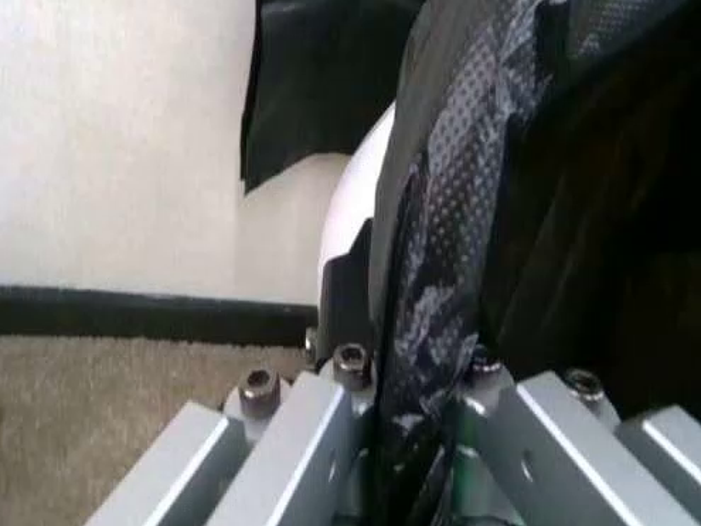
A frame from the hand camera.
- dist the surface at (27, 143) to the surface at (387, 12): 284 millimeters
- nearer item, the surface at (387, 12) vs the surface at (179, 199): The surface at (387, 12)
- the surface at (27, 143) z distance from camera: 346 millimeters
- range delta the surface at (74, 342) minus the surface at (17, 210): 83 millimeters
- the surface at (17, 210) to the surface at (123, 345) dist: 144 millimeters
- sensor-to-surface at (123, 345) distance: 473 millimeters
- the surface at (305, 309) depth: 512 millimeters
